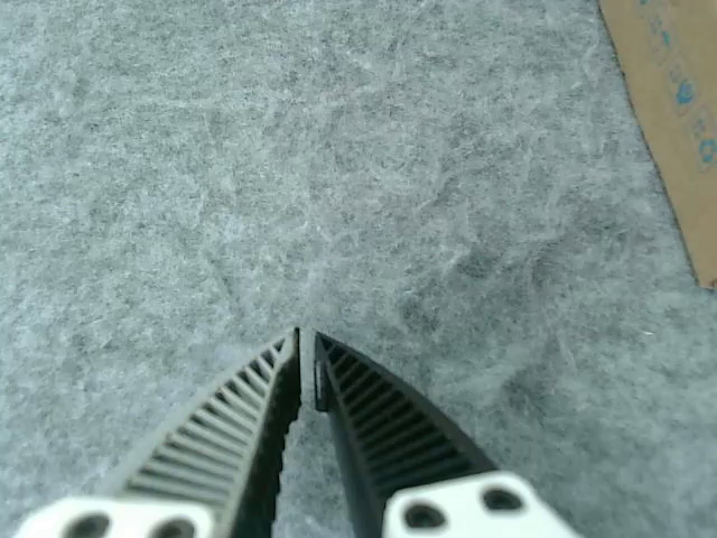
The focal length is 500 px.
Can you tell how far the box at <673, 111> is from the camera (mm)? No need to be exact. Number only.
173
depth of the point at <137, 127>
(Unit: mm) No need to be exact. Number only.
188
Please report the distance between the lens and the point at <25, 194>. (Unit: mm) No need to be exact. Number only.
181
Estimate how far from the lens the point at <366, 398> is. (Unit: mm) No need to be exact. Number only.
107
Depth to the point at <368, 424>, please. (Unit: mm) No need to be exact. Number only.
98
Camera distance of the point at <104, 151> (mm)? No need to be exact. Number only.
185
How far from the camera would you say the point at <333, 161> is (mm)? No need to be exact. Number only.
180
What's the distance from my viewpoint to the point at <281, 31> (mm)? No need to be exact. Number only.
199
